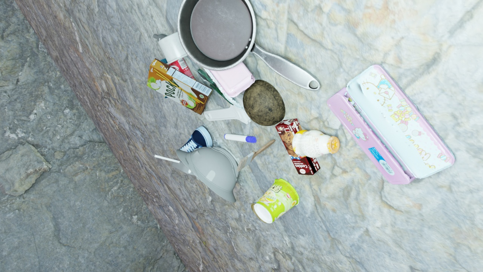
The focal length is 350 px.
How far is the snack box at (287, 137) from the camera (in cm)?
85.0
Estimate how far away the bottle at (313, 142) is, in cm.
76.8
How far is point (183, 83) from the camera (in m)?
1.004
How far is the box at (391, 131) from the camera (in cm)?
62.4
